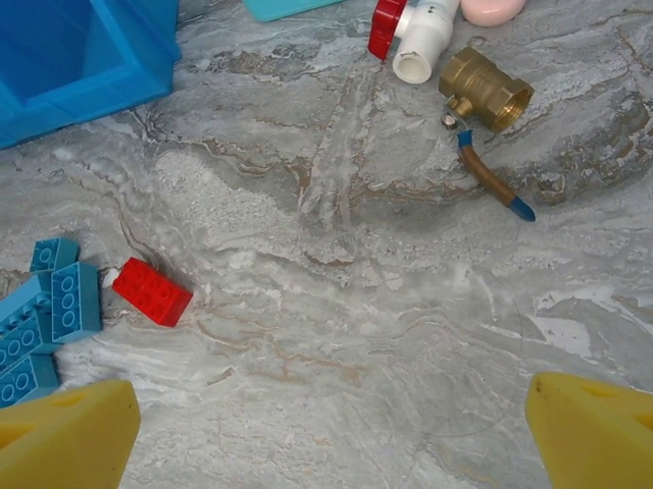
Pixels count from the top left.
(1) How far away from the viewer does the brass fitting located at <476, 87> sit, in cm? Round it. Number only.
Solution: 27
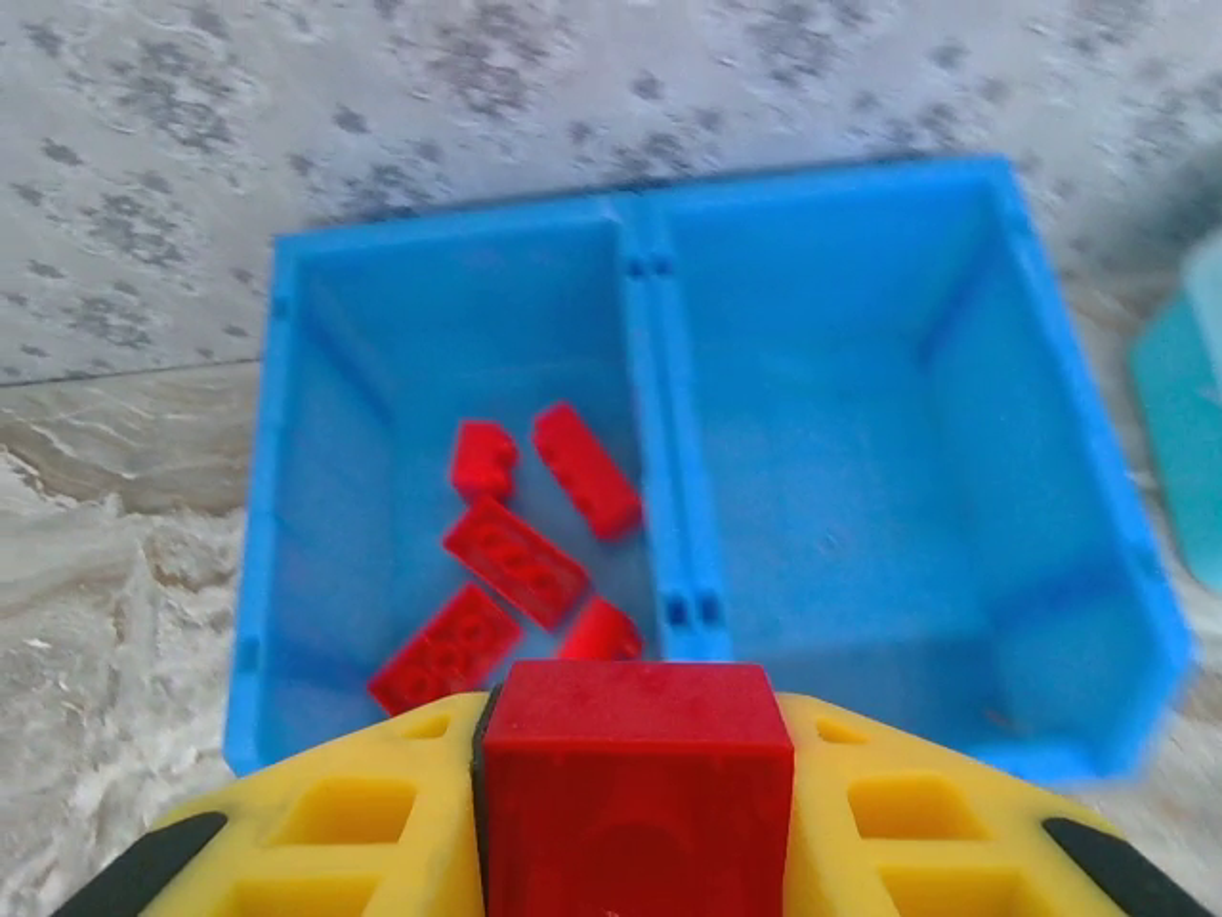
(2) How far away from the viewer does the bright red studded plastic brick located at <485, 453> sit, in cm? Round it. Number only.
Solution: 35
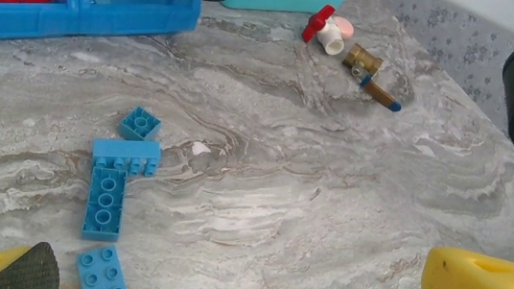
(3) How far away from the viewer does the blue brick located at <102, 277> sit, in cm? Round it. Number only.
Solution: 30
